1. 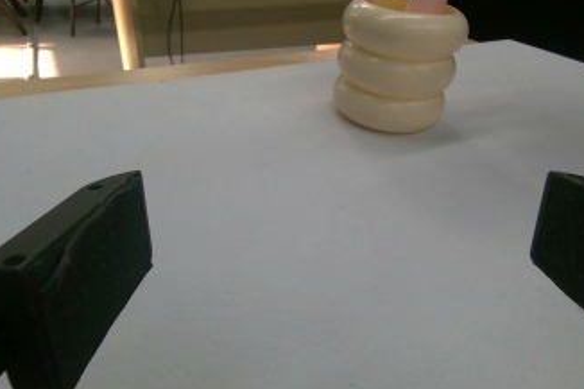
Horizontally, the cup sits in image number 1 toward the right.
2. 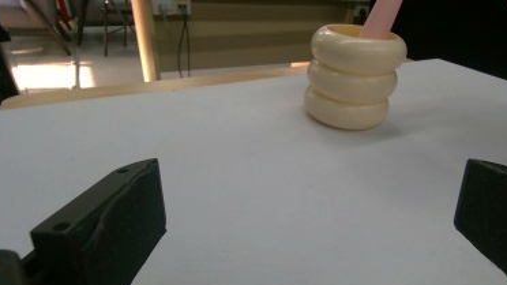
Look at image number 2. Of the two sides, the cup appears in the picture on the right.
